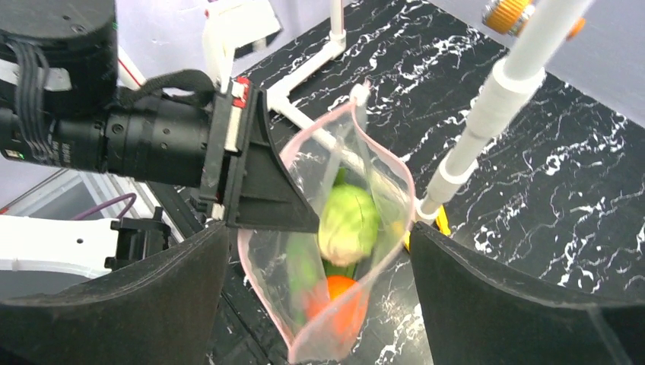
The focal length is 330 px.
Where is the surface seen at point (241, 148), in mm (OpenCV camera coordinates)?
(-53, -24, 216)

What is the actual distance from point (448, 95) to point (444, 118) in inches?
2.26

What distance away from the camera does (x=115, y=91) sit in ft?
0.597

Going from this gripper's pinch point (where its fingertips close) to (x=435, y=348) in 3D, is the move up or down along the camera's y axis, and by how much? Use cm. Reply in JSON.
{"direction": "down", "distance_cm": 3.8}

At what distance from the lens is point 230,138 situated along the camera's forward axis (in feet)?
0.700

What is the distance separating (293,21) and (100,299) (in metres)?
0.796

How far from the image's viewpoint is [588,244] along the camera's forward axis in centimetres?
50.0

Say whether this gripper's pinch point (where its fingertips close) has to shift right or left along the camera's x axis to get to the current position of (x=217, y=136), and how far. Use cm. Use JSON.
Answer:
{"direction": "left", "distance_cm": 6.4}

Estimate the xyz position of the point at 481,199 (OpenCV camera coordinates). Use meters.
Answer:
(0.262, 0.023, 0.544)

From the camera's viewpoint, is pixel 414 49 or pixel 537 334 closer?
pixel 537 334

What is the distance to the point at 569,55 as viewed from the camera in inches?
24.04

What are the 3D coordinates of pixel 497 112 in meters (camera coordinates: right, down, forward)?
(0.139, -0.058, 0.261)

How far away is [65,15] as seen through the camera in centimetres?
13.1

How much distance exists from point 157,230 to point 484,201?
495mm

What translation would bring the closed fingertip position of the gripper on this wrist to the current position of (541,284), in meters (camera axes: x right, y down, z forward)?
(0.054, 0.005, -0.071)

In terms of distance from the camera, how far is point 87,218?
581 mm

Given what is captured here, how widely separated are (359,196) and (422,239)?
253mm

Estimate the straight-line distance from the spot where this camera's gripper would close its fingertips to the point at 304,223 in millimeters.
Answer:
118

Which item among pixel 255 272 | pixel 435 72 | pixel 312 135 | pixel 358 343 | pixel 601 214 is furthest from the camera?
pixel 435 72

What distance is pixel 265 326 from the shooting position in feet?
1.588

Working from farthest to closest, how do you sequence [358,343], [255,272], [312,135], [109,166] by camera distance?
[358,343] → [312,135] → [255,272] → [109,166]

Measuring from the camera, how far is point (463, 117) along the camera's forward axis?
61.8 centimetres

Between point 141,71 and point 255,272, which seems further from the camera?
point 141,71

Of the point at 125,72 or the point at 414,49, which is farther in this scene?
the point at 414,49

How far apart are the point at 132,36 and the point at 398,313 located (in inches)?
24.38

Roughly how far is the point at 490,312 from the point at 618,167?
0.664 m

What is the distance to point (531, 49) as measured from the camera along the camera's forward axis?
212 mm
